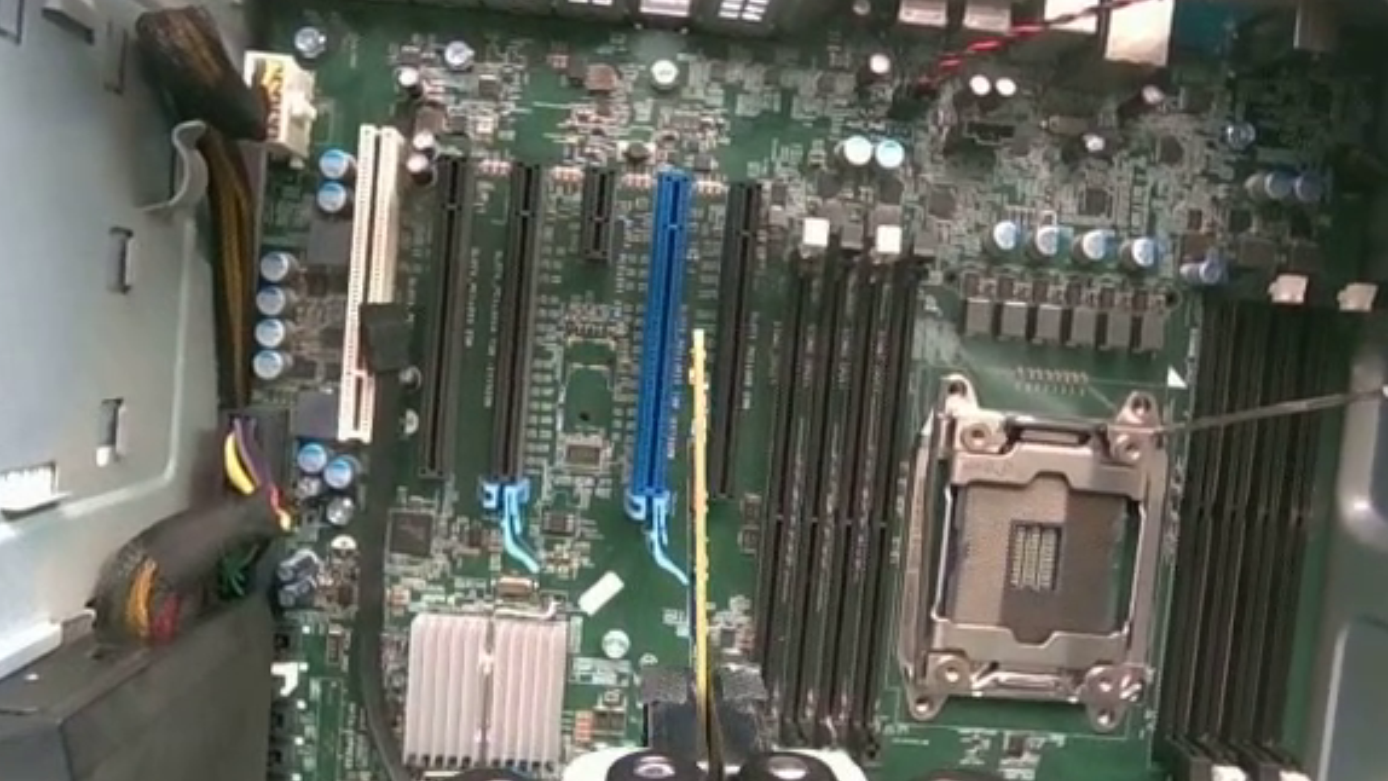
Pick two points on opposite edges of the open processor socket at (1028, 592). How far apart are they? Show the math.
True span: about 8.2 cm
Opposite edges: (1020, 696), (1044, 419)
Span in pixels = sqrt((1044 - 1020)^2 + (696 - 419)^2) = 278 px
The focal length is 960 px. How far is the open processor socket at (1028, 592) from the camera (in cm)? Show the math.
Depth = focal length * true span / span in pixels = 960 * 8.2 / 278 = 28.3 cm
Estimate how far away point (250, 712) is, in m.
0.239
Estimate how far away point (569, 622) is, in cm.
27.7
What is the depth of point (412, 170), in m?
0.261
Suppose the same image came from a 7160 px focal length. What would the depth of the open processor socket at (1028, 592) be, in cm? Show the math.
Depth = focal length * true span / span in pixels = 7160 * 8.2 / 278 = 211.2 cm
